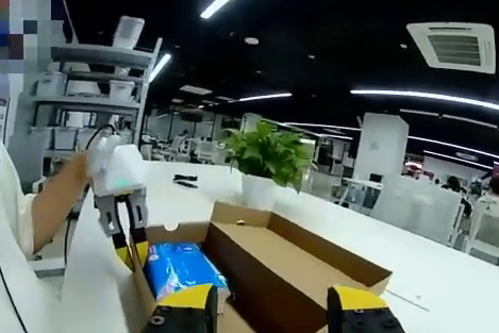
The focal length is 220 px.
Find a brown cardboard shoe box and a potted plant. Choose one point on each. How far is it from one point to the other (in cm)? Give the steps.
Brown cardboard shoe box: at (279, 267), depth ~ 29.3 cm
Potted plant: at (269, 155), depth ~ 81.7 cm
Difference in the image plane ~ 22.6 cm
Depth difference = 81.7 - 29.3 = 52.4 cm
Distance = sqrt(difference in the image plane**2 + depth difference**2) = sqrt(22.6**2 + 52.4**2) = 57.1 cm
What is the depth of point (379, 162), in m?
4.81
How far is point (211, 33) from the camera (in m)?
2.81
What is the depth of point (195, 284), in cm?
26.5
